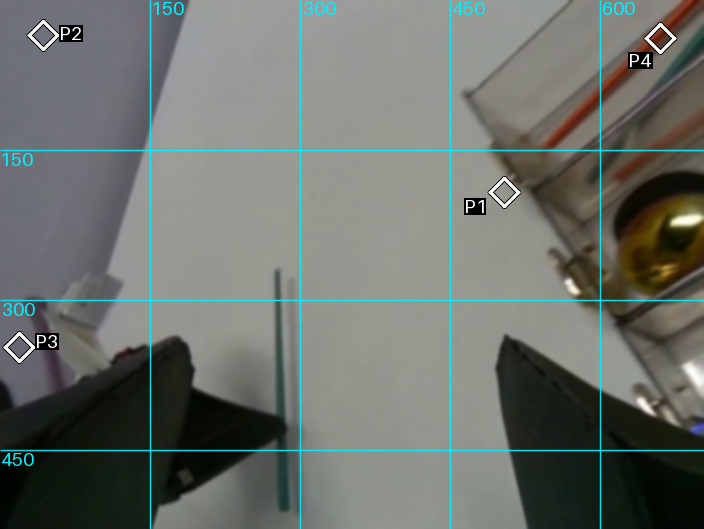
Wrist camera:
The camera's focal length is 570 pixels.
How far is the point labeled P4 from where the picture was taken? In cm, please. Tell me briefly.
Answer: Its depth is about 31.9 centimeters.
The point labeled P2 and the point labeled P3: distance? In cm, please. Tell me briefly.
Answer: The distance is about 39.2 centimeters.
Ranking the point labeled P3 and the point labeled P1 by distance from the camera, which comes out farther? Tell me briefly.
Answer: the point labeled P3
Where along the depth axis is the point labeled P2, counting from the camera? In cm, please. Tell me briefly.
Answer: The camera is 72.3 centimeters from the point labeled P2.
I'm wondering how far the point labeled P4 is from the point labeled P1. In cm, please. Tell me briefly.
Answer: Approximately 12.0 centimeters.
